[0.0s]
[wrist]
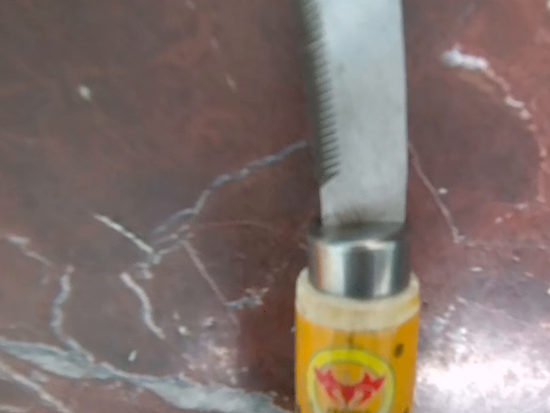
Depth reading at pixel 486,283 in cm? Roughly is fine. 7 centimetres.
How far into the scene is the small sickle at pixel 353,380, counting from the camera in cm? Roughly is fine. 6 centimetres.
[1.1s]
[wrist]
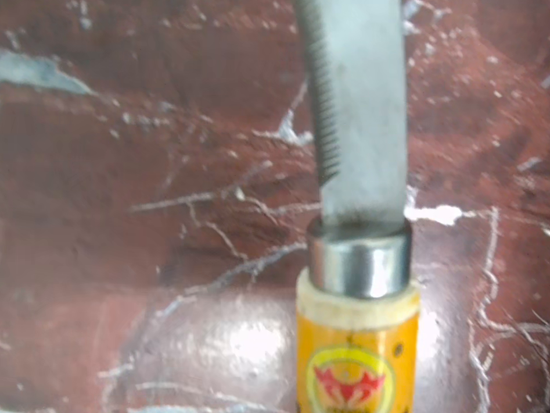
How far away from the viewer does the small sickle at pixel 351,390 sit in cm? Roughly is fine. 6 centimetres.
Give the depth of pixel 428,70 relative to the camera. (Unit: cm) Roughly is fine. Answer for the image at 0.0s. 6 centimetres.
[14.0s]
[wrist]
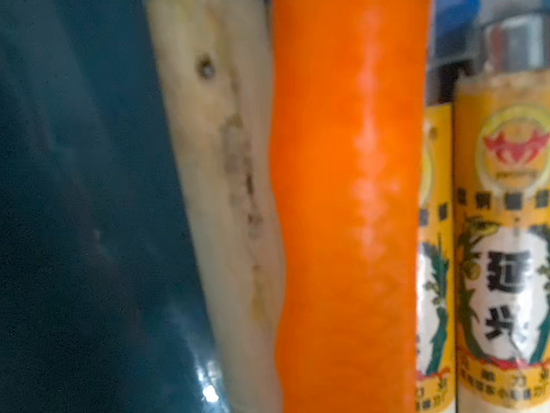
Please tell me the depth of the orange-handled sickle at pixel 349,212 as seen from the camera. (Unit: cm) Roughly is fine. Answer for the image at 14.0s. 6 centimetres.
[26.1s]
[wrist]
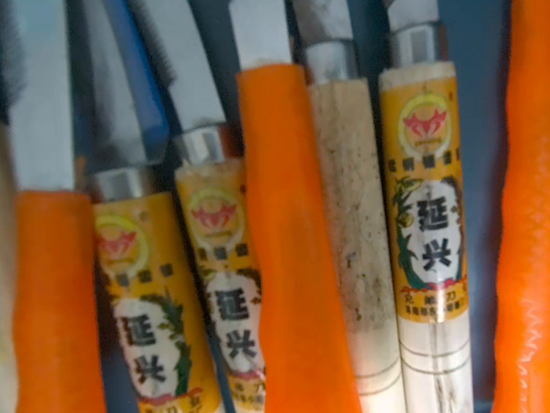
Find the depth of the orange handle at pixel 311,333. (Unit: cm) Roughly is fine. 9 centimetres.
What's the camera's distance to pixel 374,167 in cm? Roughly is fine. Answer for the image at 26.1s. 10 centimetres.
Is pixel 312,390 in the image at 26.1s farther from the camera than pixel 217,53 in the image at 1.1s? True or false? False.
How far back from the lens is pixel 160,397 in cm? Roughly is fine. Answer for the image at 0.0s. 9 centimetres.
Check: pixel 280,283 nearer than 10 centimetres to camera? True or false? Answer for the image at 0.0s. True.
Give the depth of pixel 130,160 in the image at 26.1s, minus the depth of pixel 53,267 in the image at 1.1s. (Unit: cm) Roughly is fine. -2 centimetres.
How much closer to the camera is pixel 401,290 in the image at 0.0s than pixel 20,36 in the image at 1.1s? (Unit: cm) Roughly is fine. 6 centimetres.
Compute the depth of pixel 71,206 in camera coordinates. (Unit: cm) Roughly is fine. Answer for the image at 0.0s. 8 centimetres.
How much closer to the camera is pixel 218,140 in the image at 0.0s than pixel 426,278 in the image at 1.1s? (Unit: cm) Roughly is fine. 6 centimetres.
